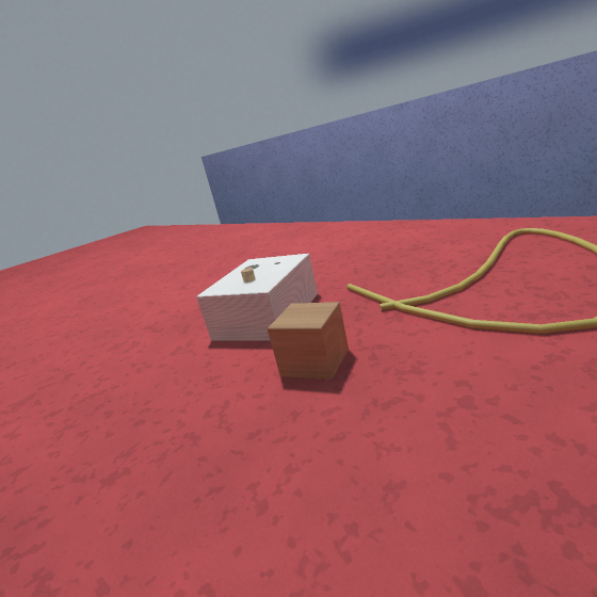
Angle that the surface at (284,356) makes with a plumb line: 0°
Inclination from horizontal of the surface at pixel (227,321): 90°
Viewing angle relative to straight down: 69°
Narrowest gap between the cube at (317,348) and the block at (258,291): 2.1 centimeters
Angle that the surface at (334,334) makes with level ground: 90°
